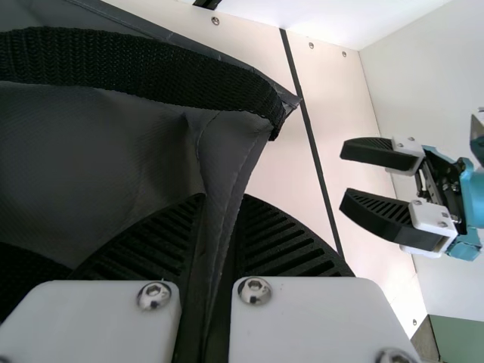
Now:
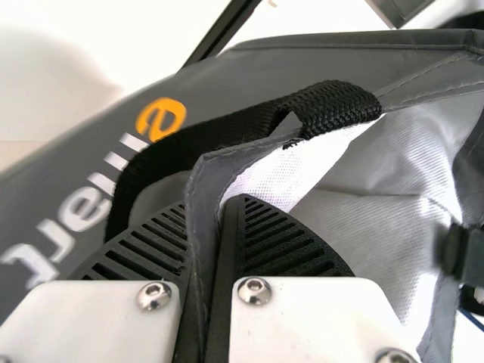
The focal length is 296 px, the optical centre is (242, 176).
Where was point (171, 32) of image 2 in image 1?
out of view
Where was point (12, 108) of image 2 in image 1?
out of view
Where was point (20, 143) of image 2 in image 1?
out of view
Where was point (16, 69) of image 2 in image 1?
out of view
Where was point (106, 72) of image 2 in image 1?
out of view
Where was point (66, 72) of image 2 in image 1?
out of view
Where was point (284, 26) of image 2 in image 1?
out of view
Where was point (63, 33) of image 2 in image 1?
out of view
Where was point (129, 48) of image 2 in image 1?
out of view
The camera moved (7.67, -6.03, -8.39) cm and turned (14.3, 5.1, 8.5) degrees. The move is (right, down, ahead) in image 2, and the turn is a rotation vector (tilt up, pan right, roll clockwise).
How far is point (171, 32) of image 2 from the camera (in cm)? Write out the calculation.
Match in image 1: out of view, so can't triangulate
Depth by eye ~ 36.9 cm
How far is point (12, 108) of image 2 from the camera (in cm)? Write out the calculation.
Match in image 1: out of view, so can't triangulate
Depth by eye ~ 37.6 cm
